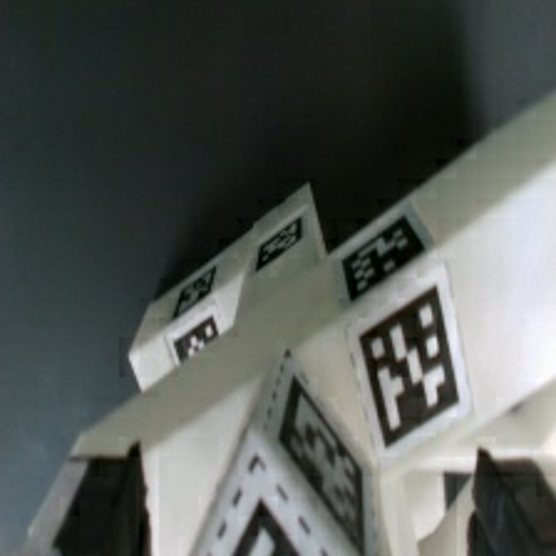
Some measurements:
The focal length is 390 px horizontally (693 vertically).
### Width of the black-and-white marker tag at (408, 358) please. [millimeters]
26 millimeters

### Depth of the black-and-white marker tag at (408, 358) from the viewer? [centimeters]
9.9 centimeters

